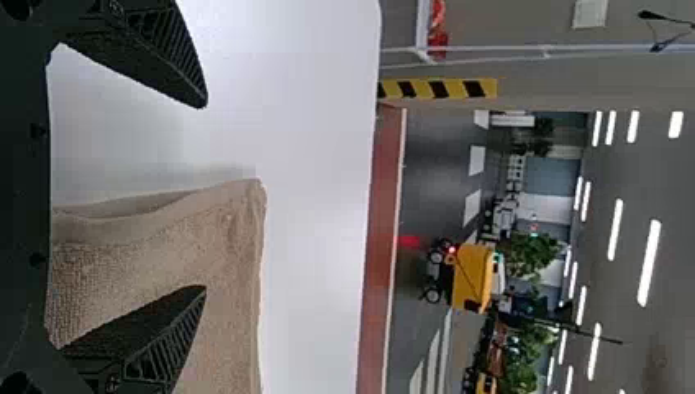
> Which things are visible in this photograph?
The photograph shows black gripper fingers, a brown cloth, a white surface, yellow wheeled machines, green plants, a yellow and black striped marking, and ceiling lights.
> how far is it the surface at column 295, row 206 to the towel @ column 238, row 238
0.09 m
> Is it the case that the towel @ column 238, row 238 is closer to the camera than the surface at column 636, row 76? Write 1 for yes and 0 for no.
1
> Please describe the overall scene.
The picture appears turned on its side and shows black gripper fingers above a white surface on which a brown cloth rests. Beyond the surface is a large indoor space with a dark floor bearing white markings, yellow wheeled machines, and green plants. Rows of bright lights run along the ceiling.
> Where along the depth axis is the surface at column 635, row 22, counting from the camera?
1.54 m
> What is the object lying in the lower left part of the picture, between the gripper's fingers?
A brown folded cloth.
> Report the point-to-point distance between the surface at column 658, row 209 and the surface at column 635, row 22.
4.82 m
